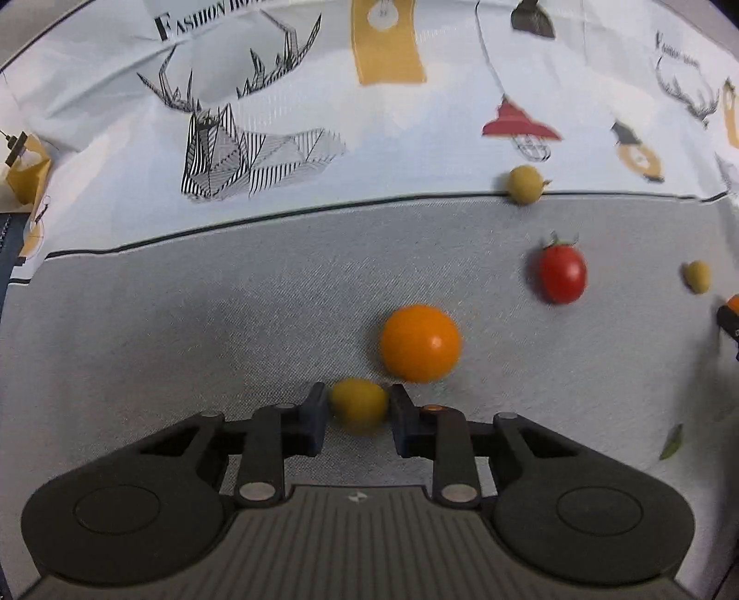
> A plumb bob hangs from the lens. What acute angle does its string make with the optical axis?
22 degrees.
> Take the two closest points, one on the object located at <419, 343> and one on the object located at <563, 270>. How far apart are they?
6 centimetres.
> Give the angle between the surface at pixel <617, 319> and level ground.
0 degrees.
